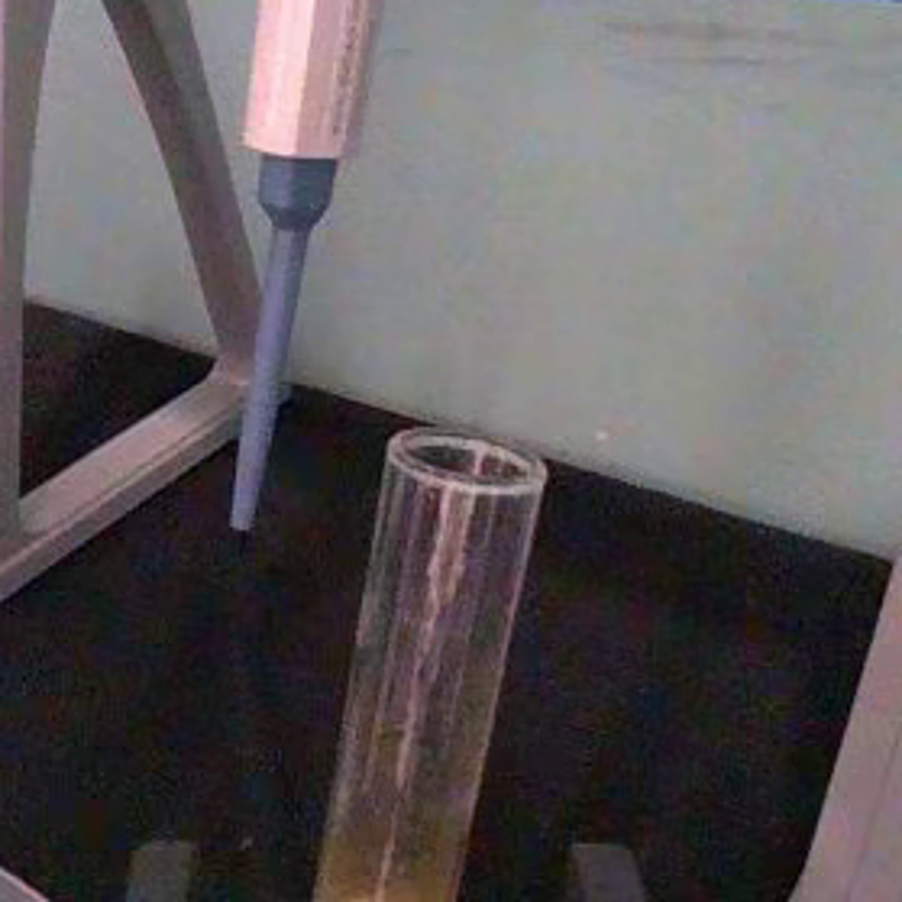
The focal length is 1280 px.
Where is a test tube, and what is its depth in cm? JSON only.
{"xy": [457, 505], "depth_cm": 13.6}
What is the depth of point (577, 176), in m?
0.429
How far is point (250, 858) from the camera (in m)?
0.328
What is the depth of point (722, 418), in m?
0.442
